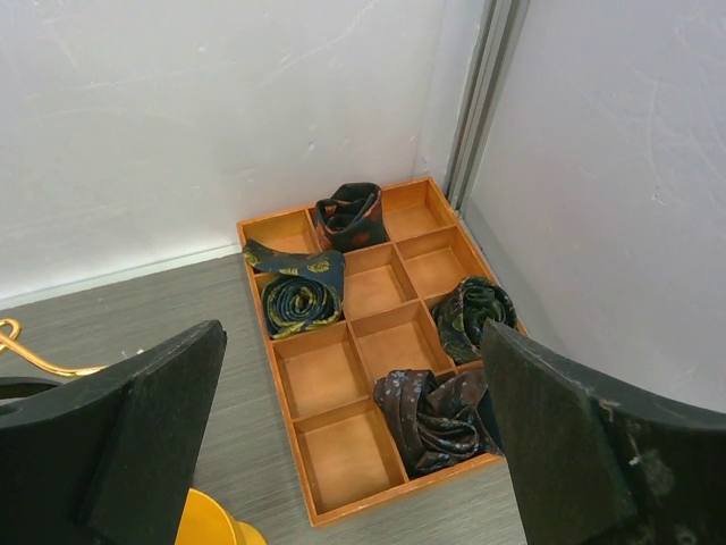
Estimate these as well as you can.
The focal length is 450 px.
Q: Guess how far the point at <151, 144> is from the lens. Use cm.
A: 45.0 cm
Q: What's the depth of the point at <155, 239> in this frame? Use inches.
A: 21.8 in
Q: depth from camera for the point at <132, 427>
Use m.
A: 0.090 m
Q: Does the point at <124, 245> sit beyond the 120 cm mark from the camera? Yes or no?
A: no
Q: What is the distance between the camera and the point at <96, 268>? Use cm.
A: 56.3 cm
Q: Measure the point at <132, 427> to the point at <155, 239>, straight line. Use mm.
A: 512 mm
